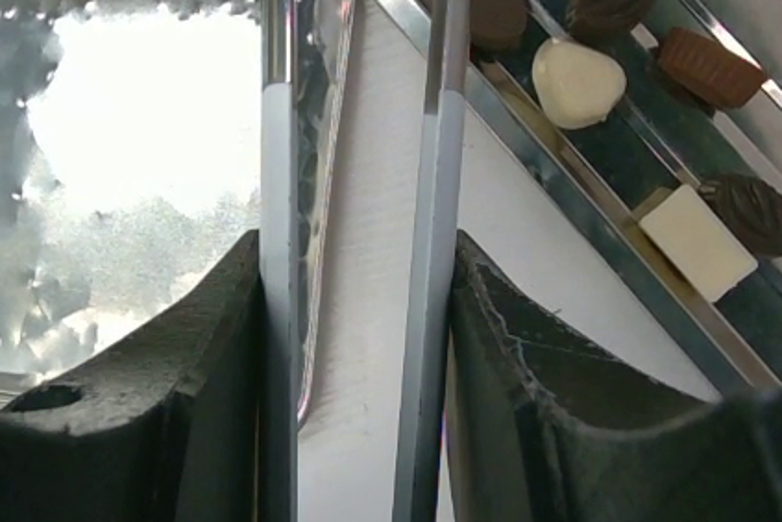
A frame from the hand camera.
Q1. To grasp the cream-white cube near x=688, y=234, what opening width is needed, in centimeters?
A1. roughly 2.1 centimeters

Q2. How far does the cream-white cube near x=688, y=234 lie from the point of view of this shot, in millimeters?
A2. 268 millimeters from the camera.

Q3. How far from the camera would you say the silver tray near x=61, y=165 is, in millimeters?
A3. It's about 308 millimeters away.

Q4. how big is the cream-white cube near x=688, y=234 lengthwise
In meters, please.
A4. That's around 0.036 meters.

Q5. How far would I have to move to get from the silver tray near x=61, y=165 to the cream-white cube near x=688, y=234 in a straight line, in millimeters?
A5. It's about 230 millimeters.

